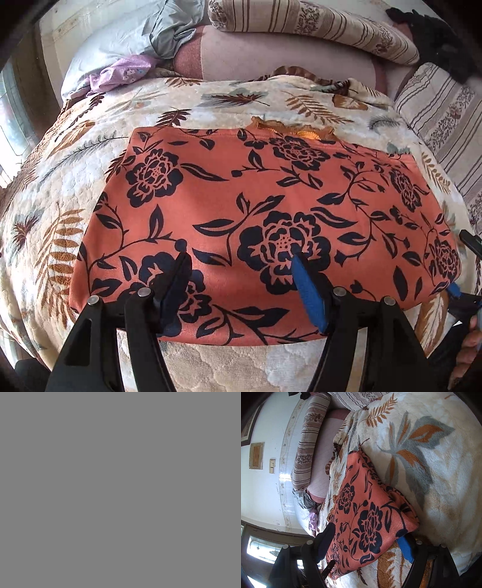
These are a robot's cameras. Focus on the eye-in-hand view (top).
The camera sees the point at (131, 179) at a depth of 0.182 m.
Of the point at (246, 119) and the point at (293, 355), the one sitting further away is the point at (246, 119).
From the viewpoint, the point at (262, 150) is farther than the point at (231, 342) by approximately 0.112 m.
